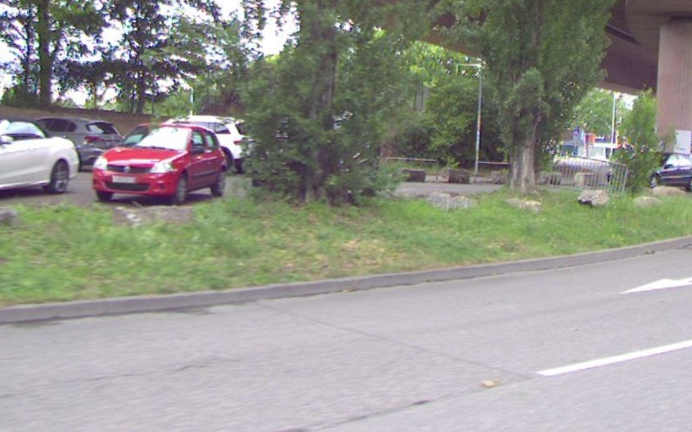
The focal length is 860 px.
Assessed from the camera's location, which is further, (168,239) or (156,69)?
(156,69)

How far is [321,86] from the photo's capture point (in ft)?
47.5

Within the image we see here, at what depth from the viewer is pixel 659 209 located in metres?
21.1

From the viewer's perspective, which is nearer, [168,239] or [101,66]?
[168,239]

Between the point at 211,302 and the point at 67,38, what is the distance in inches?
1167

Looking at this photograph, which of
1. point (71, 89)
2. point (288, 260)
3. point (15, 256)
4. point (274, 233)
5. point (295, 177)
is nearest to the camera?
point (15, 256)

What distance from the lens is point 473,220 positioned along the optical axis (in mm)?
14918

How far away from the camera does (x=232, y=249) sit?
10.1m

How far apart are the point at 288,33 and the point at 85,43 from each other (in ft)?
84.0

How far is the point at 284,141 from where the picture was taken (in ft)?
44.0

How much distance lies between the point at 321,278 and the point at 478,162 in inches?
1148

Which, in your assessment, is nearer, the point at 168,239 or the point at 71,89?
the point at 168,239

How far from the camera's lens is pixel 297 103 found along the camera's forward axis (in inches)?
552

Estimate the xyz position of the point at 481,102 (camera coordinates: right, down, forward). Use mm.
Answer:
(5697, -4676, 37396)

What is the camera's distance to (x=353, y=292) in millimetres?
9475

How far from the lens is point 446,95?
37.5 m

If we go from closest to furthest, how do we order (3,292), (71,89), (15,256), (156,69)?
(3,292)
(15,256)
(71,89)
(156,69)

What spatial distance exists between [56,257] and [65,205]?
9.64ft

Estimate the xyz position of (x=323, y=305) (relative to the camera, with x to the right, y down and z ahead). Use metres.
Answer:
(-0.24, 0.84, 8.57)

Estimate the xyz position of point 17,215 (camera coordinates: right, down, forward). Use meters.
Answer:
(-4.34, 0.00, 11.01)

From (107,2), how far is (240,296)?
29.1m

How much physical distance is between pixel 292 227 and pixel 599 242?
5.35 metres

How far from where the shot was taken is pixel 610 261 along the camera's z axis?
12.8 m
